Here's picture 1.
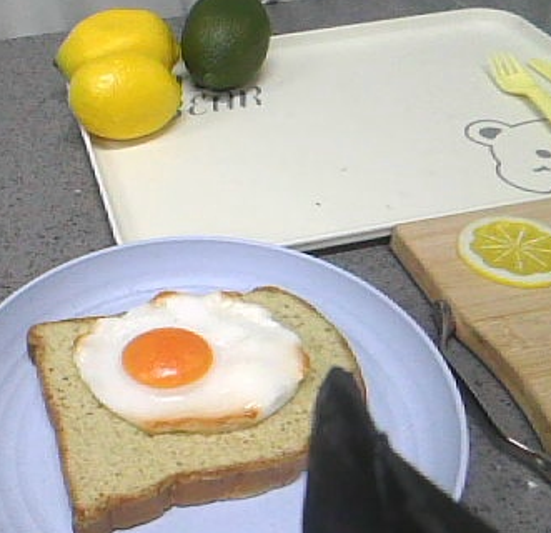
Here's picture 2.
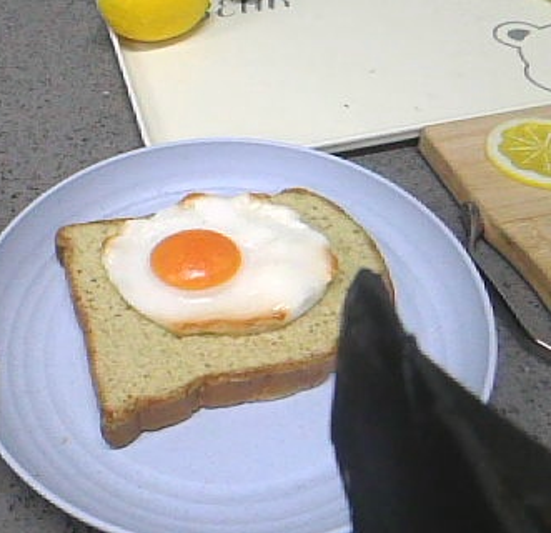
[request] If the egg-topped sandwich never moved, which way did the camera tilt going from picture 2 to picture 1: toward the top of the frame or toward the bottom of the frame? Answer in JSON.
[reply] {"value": "toward the top of the frame"}
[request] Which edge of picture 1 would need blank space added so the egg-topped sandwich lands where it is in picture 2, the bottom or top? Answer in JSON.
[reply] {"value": "bottom"}
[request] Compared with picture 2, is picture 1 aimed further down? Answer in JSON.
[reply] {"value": "no"}
